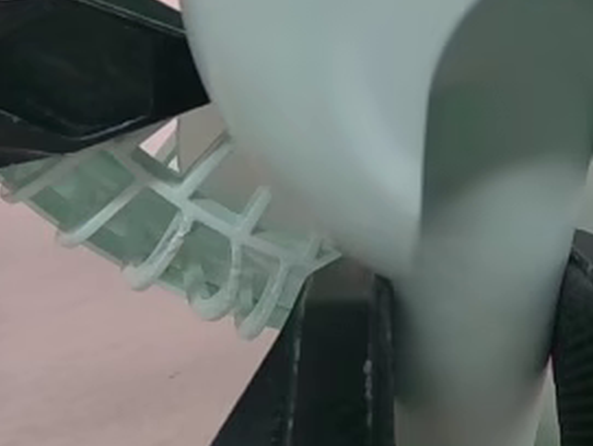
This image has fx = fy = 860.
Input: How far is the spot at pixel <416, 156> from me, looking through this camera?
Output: roughly 0.057 meters
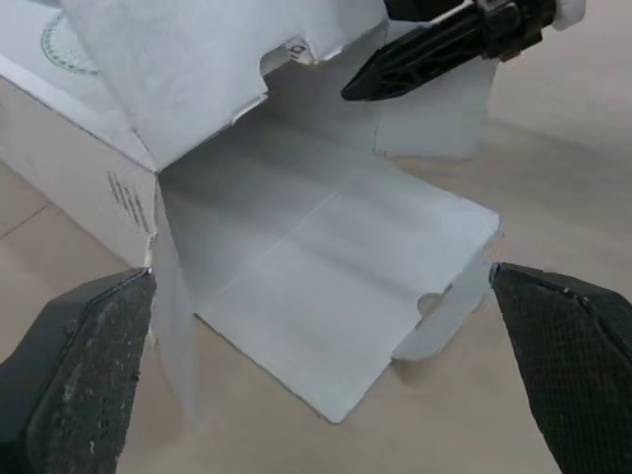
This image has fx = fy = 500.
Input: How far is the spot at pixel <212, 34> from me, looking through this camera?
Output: roughly 0.172 meters
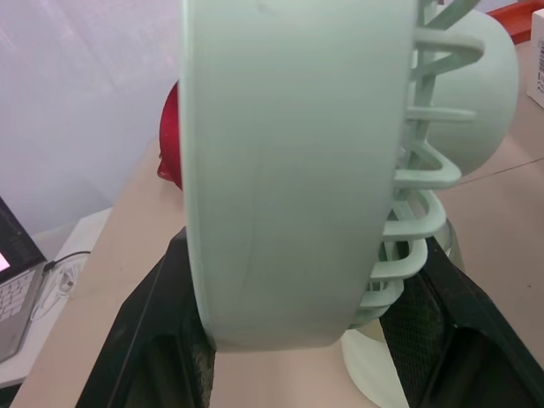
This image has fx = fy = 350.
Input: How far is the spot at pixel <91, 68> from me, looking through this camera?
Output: roughly 0.704 meters
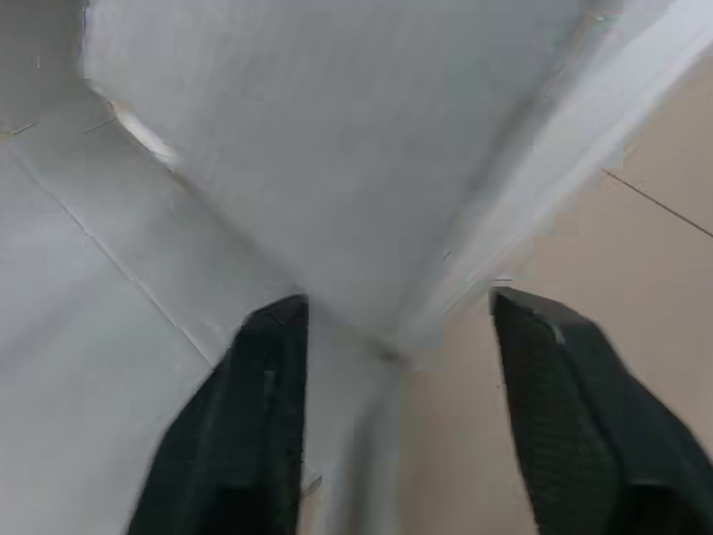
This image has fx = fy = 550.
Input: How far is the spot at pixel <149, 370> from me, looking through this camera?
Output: roughly 0.142 meters
